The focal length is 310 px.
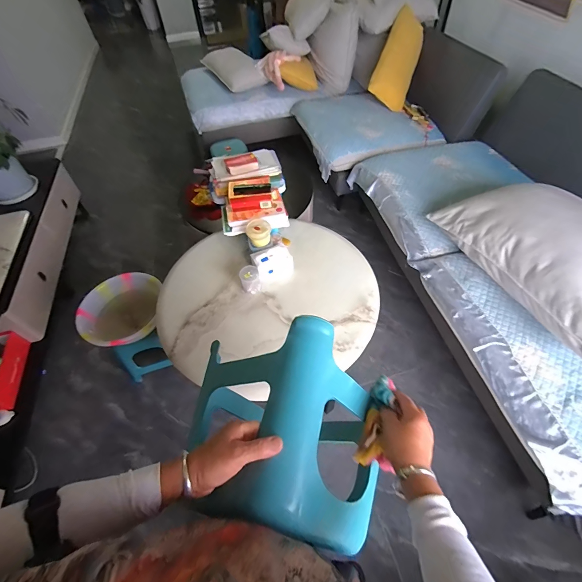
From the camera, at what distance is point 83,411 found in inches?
58.68

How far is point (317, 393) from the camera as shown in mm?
466

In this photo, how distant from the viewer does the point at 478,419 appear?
1327mm

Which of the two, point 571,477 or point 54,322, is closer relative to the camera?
point 571,477

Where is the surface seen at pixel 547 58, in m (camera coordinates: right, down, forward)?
(1.583, -1.437, 1.941)

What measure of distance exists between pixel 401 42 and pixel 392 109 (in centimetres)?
39.3

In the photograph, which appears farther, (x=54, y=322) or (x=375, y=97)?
(x=375, y=97)

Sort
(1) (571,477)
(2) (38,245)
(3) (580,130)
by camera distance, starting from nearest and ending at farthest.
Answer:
(1) (571,477), (2) (38,245), (3) (580,130)

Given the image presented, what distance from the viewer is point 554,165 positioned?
201.9 centimetres

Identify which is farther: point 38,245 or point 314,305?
point 38,245

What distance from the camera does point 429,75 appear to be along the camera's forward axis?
216.1 cm

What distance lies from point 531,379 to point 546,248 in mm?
444

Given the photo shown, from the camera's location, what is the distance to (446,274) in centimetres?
130.3

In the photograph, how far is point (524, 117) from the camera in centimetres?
198.4

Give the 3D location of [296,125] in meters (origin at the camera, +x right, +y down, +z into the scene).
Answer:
(0.040, -1.290, 2.453)

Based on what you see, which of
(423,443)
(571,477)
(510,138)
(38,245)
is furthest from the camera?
(510,138)

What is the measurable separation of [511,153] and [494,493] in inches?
82.11

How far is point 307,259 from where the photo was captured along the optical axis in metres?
1.418

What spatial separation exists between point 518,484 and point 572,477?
1.233 feet

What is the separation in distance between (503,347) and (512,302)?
0.233 m

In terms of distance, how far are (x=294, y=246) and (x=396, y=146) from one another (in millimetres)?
1041

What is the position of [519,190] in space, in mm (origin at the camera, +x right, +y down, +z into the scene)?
(911, -399, 1253)

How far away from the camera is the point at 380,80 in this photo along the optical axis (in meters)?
2.149
